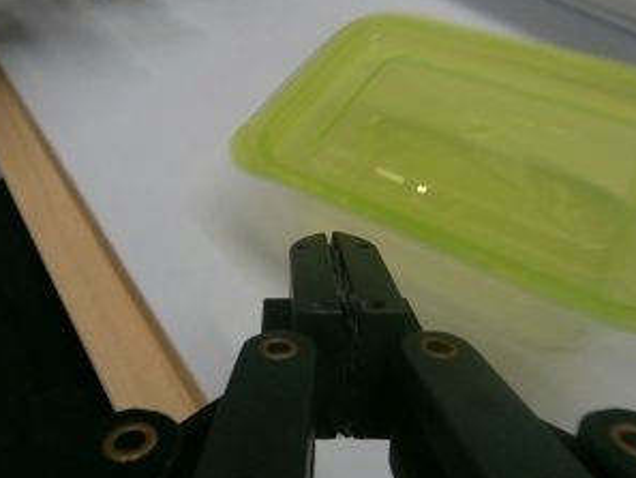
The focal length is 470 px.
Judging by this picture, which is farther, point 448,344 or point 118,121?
point 118,121

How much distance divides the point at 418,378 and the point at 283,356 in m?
0.020

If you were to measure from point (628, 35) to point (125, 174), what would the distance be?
0.294 meters

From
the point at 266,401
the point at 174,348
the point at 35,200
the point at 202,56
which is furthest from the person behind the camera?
the point at 202,56

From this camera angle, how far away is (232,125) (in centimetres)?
25.5

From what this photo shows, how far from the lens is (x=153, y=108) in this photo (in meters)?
0.267

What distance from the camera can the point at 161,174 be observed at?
0.237 m

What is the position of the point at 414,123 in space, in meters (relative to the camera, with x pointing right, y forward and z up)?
(0.048, 0.239, 0.058)

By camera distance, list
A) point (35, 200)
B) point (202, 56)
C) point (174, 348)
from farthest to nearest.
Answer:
point (202, 56)
point (35, 200)
point (174, 348)

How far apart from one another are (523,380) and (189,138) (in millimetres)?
196

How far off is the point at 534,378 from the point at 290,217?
4.67 inches

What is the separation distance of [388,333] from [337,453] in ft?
0.327

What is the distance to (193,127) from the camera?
10.07 inches

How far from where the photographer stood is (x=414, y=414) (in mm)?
65

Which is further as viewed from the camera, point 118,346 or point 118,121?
point 118,121

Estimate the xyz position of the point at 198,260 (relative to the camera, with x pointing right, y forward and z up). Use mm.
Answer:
(-54, 207, -10)

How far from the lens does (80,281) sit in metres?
0.209

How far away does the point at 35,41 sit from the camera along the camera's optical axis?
0.313 meters

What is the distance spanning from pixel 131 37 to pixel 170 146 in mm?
116

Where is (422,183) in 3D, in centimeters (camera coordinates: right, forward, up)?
(4.8, 22.0, 2.6)

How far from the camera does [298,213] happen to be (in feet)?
0.718

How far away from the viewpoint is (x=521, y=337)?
180mm
